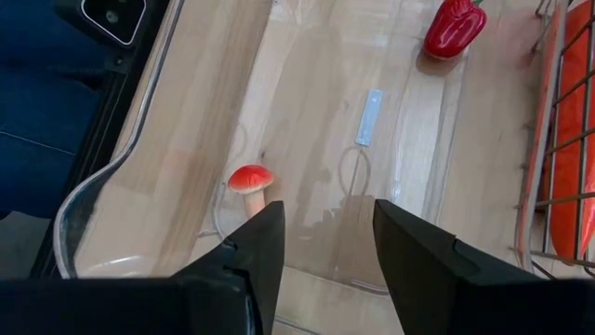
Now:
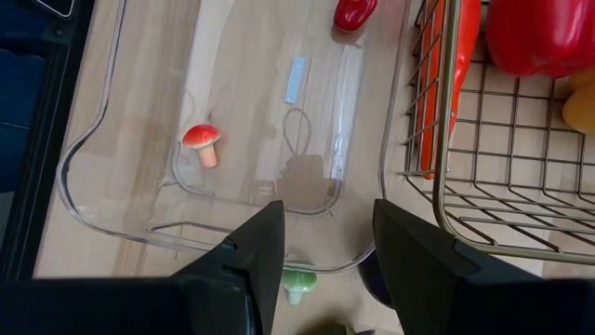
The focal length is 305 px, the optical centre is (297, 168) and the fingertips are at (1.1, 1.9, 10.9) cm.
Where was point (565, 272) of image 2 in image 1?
out of view
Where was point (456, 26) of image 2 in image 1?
out of view
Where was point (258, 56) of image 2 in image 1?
[326, 87]
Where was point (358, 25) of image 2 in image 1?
[457, 50]
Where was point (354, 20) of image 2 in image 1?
[453, 43]
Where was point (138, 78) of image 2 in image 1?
[188, 110]
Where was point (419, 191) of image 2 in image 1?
[548, 274]
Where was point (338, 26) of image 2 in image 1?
[430, 51]
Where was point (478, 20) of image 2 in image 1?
out of view
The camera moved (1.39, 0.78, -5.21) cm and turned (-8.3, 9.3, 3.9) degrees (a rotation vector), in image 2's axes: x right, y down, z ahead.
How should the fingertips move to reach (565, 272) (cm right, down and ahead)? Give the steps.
In image 1: out of view, so can't triangulate
Depth ≈ 24.9 cm
Right of the camera ≈ 22.2 cm
Down from the camera ≈ 8.6 cm
From the fingertips = (right, down, depth) - fingertips = (22.2, 8.6, 24.9) - (1.1, 1.9, 10.9) = (21.1, 6.7, 14.0) cm
Between the fingers? no
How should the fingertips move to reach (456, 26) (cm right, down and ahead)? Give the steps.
In image 1: out of view, so can't triangulate
Depth ≈ 12.4 cm
Right of the camera ≈ 6.6 cm
Down from the camera ≈ -5.9 cm
From the fingertips = (right, down, depth) - fingertips = (6.6, -5.9, 12.4) - (1.1, 1.9, 10.9) = (5.5, -7.8, 1.5) cm
Between the fingers? no
